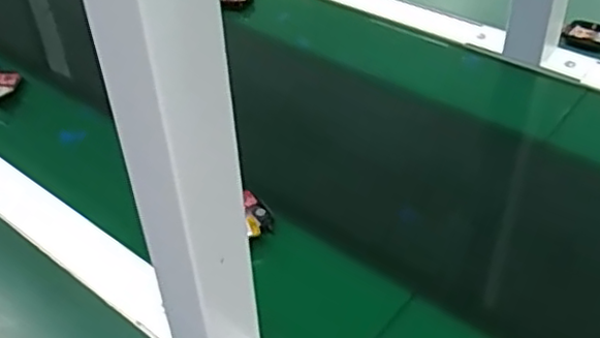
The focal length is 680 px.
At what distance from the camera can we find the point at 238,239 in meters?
0.359

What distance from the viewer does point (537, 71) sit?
0.663 m

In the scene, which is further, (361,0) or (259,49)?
(259,49)

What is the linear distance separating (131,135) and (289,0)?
481mm

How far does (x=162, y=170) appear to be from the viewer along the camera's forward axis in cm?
30.3

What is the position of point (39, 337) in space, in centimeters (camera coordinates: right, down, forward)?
(-17.2, 11.1, 44.4)

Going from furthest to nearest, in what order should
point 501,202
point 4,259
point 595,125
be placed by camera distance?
point 501,202, point 595,125, point 4,259

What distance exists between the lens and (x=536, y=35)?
643 millimetres

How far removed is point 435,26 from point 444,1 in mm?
118

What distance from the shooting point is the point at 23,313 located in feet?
1.503

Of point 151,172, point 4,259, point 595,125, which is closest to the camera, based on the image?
point 151,172

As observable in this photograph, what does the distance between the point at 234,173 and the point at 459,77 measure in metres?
0.416

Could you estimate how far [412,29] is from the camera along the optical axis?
2.230ft

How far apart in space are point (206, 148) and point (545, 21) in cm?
44.0

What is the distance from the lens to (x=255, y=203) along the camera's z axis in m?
0.521

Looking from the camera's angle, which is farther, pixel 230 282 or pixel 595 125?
pixel 595 125

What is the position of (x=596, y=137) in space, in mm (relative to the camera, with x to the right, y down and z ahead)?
(272, -29, 635)

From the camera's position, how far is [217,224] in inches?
13.39

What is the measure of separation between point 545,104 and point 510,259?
0.928 feet

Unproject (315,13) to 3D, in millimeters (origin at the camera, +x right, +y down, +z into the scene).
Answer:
(16, -165, 723)

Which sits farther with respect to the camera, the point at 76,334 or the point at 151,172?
the point at 76,334

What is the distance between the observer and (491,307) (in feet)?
2.974

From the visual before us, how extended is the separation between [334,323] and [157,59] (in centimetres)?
29.8
